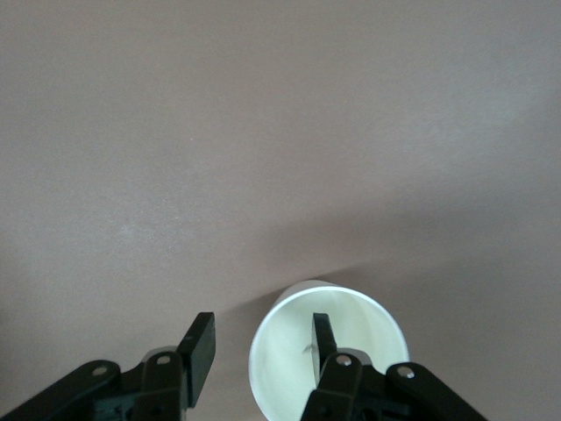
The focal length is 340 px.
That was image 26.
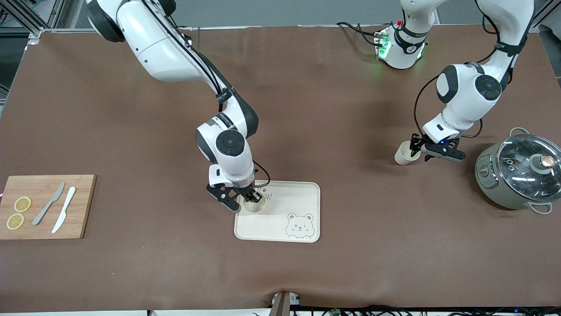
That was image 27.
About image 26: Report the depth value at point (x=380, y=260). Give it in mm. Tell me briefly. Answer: 247 mm.
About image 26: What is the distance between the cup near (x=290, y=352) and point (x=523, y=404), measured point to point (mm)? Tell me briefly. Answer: My estimate is 175 mm.
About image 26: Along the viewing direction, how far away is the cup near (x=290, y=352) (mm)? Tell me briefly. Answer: It's roughly 235 mm from the lens.
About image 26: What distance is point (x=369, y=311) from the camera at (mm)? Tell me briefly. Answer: 196 mm from the camera.
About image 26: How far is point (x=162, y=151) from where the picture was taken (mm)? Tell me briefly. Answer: The camera is 247 mm from point (x=162, y=151).
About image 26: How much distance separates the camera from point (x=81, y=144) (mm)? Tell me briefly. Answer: About 246 mm.
